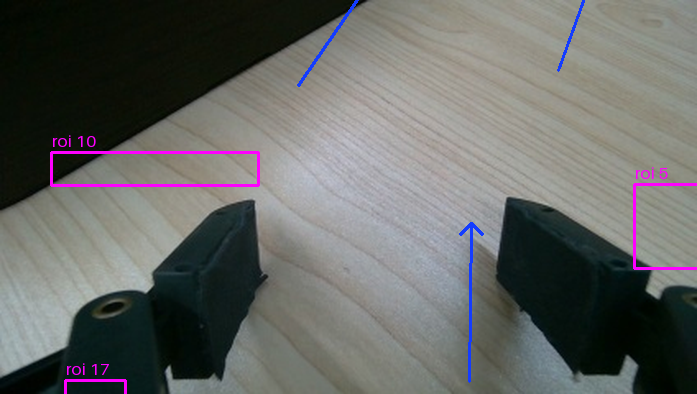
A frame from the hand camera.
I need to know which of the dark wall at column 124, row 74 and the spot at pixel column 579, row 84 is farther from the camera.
the spot at pixel column 579, row 84
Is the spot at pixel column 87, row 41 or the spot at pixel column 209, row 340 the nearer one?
the spot at pixel column 209, row 340
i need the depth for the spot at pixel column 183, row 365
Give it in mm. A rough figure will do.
62 millimeters
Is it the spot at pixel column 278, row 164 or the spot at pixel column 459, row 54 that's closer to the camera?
the spot at pixel column 278, row 164
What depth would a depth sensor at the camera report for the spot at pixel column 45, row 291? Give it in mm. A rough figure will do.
101 millimeters
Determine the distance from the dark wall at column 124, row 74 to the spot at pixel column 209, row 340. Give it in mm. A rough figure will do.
93 millimeters
